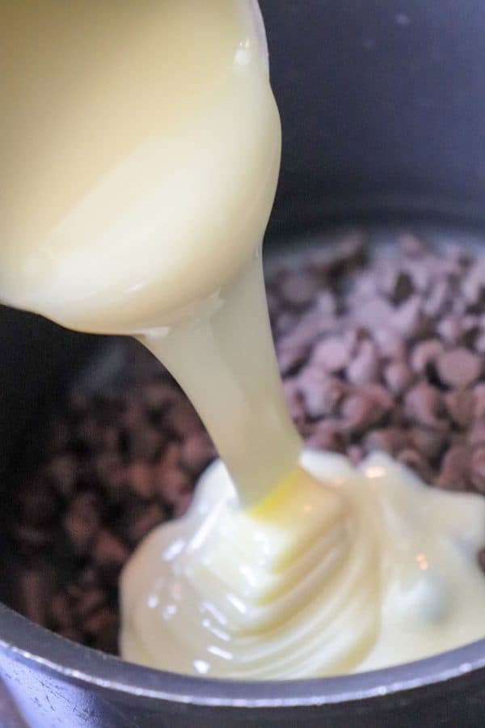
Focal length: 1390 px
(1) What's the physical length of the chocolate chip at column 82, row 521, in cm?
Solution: Roughly 1.2 cm.
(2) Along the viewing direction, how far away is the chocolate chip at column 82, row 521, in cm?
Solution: Roughly 27.2 cm.
